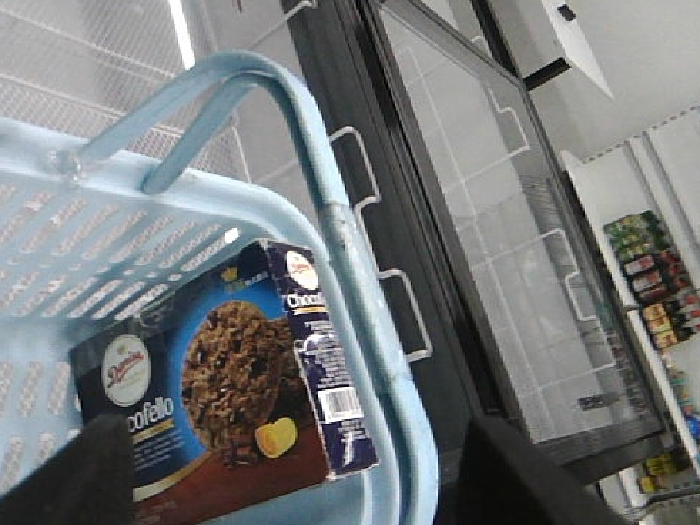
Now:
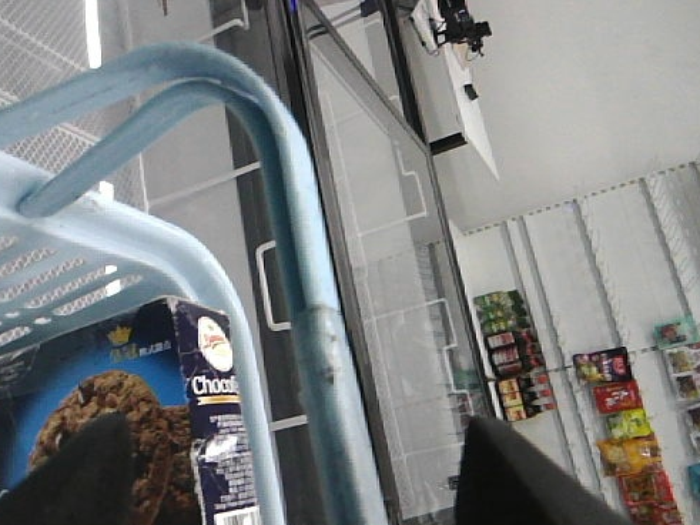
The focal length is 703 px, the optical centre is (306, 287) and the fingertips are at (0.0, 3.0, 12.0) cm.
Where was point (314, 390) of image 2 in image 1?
[338, 253]
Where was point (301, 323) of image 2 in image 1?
[321, 215]
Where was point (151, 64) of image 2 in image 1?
[209, 69]
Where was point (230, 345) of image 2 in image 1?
[314, 271]
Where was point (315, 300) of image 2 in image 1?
[329, 200]
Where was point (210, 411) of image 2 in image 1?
[304, 319]
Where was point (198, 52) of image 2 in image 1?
[237, 54]
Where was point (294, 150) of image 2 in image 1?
[305, 106]
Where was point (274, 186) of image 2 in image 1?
[296, 136]
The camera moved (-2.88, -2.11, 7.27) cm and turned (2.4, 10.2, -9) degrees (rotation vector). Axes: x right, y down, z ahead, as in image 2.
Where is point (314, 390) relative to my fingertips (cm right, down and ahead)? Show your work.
In image 1: (338, 253)
Lens distortion: small
Corrected for the turn = (338, 253) rotated by (-2.4, -10.2, 9) degrees = (215, 278)
Parallax in y = 278 - 390 = -112 px
Pixels from centre = 278 - 287 = -9 px
Depth = (focal length * move down - pixels from centre * move ahead) / parallax = (703 * (-2.11) - (-9) * 7.27) / (-112) = (-1483.33 - (-65.43)) / (-112) = -1417.9 / (-112) = 12.7 cm
Right of the camera = (x - centre x) * depth / focal length = (314 - 306) * 12.7 / 703 = 0.1 cm
Down from the camera = (y - centre y) * depth / focal length = (390 - 287) * 12.7 / 703 = 1.9 cm
From the fingertips = (right, down, depth) - fingertips = (0.1, 1.9, 12.7) - (0.0, 3.0, 12.0) = (0.1, -1.1, 0.7) cm
Between the fingers? maybe
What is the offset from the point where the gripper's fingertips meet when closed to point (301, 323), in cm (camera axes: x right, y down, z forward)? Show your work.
In image 1: (321, 215)
Lens distortion: small
Corrected for the turn = (321, 215) rotated by (-2.4, -10.2, 9) degrees = (205, 237)
Parallax in x = 205 - 301 = -96 px
Pixels from centre = 205 - 306 = -101 px
Depth = (focal length * move right - pixels from centre * move ahead) / parallax = (703 * (-2.88) - (-101) * 7.27) / (-96) = (-2024.64 - (-734.27)) / (-96) = -1290.37 / (-96) = 13.4 cm
Right of the camera = (x - centre x) * depth / focal length = (301 - 306) * 13.4 / 703 = -0.1 cm
Down from the camera = (y - centre y) * depth / focal length = (323 - 287) * 13.4 / 703 = 0.7 cm
From the fingertips = (right, down, depth) - fingertips = (-0.1, 0.7, 13.4) - (0.0, 3.0, 12.0) = (-0.1, -2.3, 1.4) cm
Between the fingers? no
